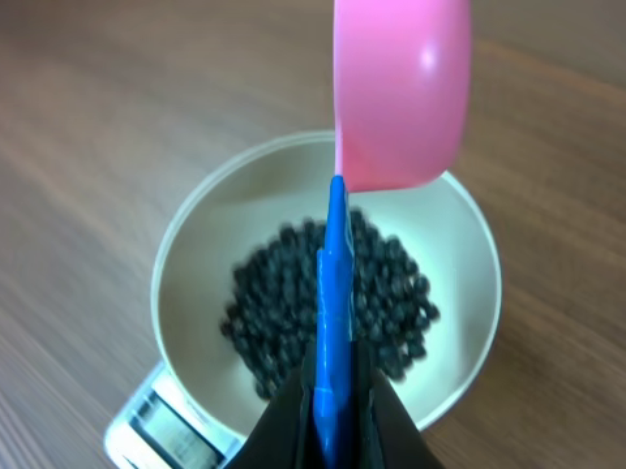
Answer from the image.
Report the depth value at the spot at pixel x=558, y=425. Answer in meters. approx. 0.244 m
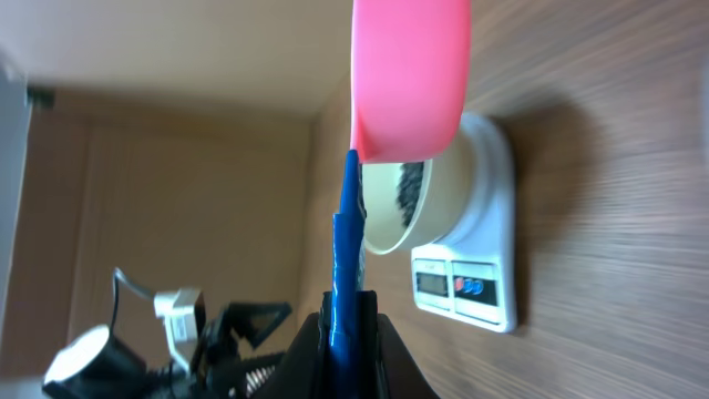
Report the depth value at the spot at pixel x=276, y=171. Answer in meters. approx. 1.101 m
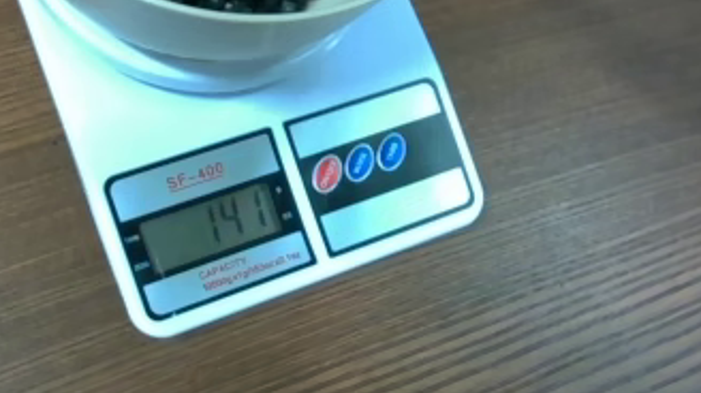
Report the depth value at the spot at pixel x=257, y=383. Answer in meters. approx. 0.265 m
